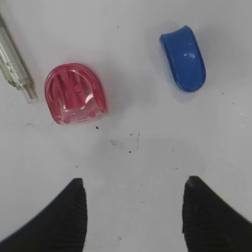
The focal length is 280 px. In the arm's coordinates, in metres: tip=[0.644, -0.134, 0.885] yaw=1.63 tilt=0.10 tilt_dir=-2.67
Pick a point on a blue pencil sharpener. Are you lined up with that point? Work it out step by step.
Blue pencil sharpener: pixel (183, 56)
Going straight down, the gripper lands at: (136, 120)
Gap right in the image ≈ 0.027 m
Gap up in the image ≈ 0.049 m
Image right, in the arm's axes = (cos(yaw), sin(yaw)) = (cos(1.63), sin(1.63)) = (-0.059, 0.998)
Image up, in the arm's axes = (-sin(yaw), cos(yaw)) = (-0.998, -0.059)
Move = gap right × image right + gap up × image up = 0.027 × (-0.059, 0.998) + 0.049 × (-0.998, -0.059) = (-0.050, 0.024) m
Target = tip + move = (0.644, -0.134) + (-0.050, 0.024) = (0.594, -0.110) m
Distance to move = √((-0.050)² + 0.024²) = 0.055 m
Lined up (within 0.02 m)? 0.055 ≥ 0.02, so no
